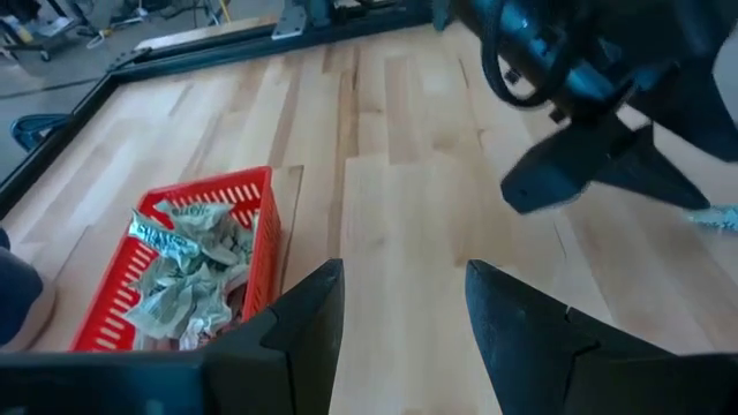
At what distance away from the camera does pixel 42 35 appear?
330.1 cm

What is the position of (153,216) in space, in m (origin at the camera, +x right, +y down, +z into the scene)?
(-0.179, 0.004, 0.305)

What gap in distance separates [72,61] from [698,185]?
4222mm

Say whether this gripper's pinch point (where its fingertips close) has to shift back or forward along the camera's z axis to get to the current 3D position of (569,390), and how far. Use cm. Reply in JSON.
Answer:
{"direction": "back", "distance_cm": 5.0}

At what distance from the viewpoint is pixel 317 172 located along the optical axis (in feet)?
1.216

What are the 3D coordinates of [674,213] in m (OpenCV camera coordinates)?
(0.216, 0.002, 0.265)

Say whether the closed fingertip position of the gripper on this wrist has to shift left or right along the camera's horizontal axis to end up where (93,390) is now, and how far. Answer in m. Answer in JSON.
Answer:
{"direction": "left", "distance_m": 0.037}

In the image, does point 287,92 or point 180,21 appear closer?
point 287,92

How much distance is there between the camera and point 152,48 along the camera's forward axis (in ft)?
2.146

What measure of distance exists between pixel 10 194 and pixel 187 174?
22.2 centimetres

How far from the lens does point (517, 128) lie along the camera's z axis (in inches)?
14.06

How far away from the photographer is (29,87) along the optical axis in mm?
2980

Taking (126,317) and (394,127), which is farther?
(394,127)

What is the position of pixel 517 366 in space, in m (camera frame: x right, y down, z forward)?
(0.030, 0.032, 0.076)

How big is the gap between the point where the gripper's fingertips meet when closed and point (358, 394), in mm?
150

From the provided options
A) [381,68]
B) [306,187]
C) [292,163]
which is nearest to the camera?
[306,187]

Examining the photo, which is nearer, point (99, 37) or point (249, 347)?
point (249, 347)

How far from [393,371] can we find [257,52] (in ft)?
1.717

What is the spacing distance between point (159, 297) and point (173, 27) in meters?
3.831

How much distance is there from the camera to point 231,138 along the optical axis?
1.446ft

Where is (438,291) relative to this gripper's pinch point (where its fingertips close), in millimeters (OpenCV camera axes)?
(37, 37, 152)

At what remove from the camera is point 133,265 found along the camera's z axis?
0.898ft

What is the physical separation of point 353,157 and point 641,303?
261 millimetres

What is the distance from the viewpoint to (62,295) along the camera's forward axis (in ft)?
1.067

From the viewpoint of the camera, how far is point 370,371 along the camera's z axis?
23.4 centimetres

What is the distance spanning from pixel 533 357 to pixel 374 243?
0.759 feet

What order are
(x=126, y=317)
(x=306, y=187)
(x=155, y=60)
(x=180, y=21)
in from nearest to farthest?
(x=126, y=317), (x=306, y=187), (x=155, y=60), (x=180, y=21)
